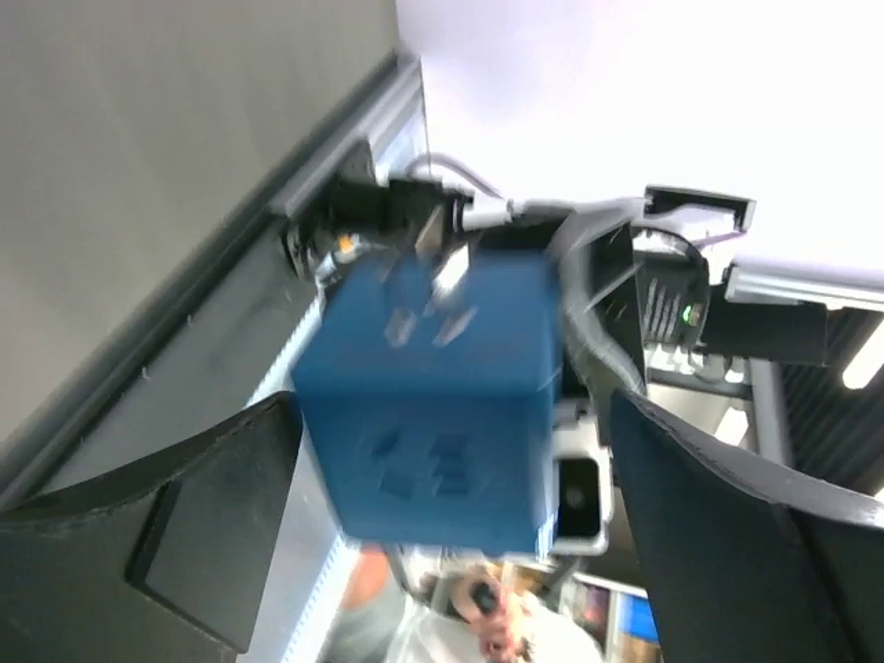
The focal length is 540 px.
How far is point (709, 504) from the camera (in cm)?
9.0
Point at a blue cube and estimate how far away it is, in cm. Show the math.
Position in the image: (428, 399)
Endpoints: (300, 405), (554, 405)
Apparent size = 554 - 300 = 254 px
Physical size ~ 5.7 cm
Depth = focal length * physical size / apparent size = 540 * 5.7 / 254 = 12.1 cm
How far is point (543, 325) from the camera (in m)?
0.128
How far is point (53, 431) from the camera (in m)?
0.317
